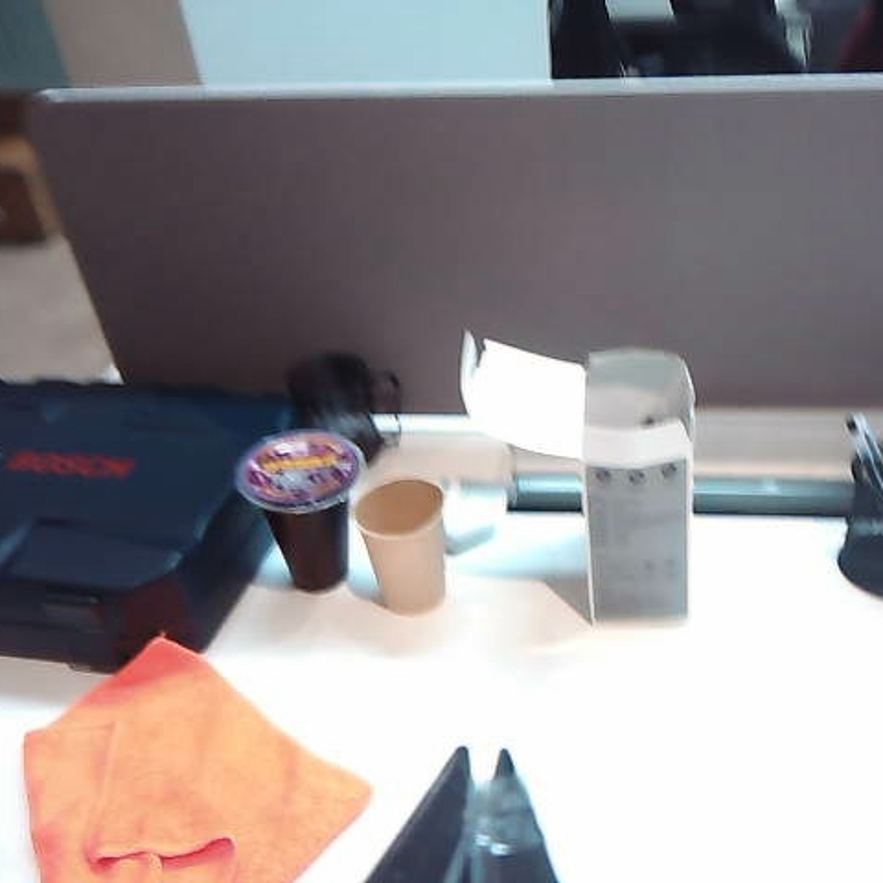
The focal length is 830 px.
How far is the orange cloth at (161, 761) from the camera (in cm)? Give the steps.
Real span ≈ 21.3 cm
Edge pixels: (22, 761), (330, 761)
Span in the image = 330 − 22 = 308 px
Distance from the camera = focal length × real span / span in the image = 830 × 21.3 / 308 = 57.4 cm
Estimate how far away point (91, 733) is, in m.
0.591
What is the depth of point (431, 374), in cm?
86.4
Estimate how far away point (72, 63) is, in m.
2.071
